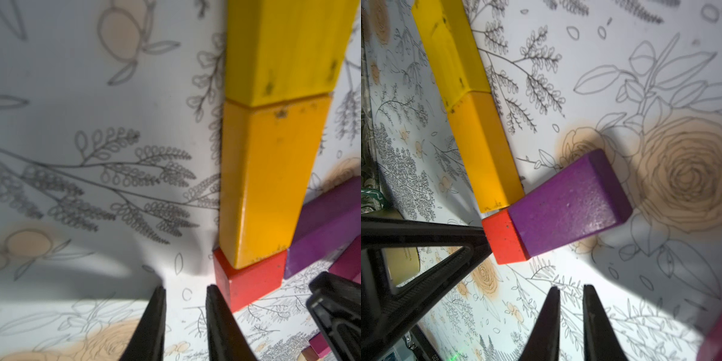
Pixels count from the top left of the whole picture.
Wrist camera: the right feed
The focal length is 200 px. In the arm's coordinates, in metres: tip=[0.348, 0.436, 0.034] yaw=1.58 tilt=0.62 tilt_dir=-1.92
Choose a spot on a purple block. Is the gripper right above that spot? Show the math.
Purple block: at (568, 206)
Spot straight below the gripper: (587, 276)
Error right in the image ≈ -0.001 m
Error up in the image ≈ 0.042 m
Image right, in the arm's axes = (cos(yaw), sin(yaw)) = (cos(1.58), sin(1.58)) = (-0.009, 1.000)
Image up, in the arm's axes = (-sin(yaw), cos(yaw)) = (-1.000, -0.009)
Move = error right × image right + error up × image up = -0.001 × (-0.009, 1.000) + 0.042 × (-1.000, -0.009) = (-0.042, -0.001) m
New position = tip + move = (0.348, 0.436) + (-0.042, -0.001) = (0.306, 0.435) m
Distance to move = √((-0.042)² + (-0.001)²) = 0.042 m
Lined up (within 0.02 m)? 0.042 ≥ 0.02, so no
